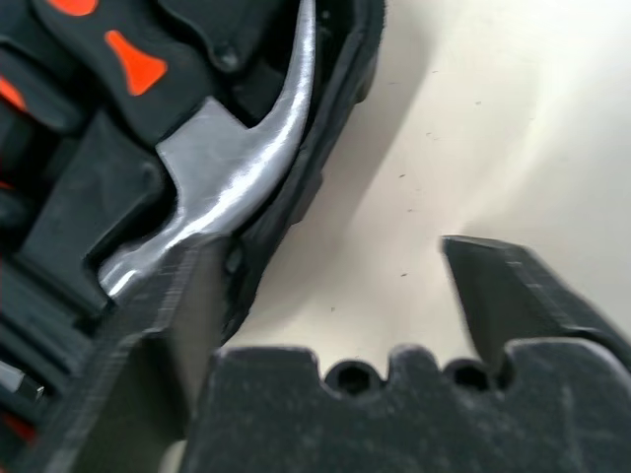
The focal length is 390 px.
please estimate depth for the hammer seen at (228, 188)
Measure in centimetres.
The camera is 10.9 cm from the hammer seen at (228, 188).
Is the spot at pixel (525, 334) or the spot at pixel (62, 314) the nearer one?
Closer: the spot at pixel (525, 334)
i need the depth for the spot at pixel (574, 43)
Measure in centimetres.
I'd estimate 11.4 cm.
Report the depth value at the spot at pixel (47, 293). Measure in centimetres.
About 11.5 cm.
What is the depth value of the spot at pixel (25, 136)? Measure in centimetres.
Close to 12.0 cm.
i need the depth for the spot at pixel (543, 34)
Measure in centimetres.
11.5 cm or so.
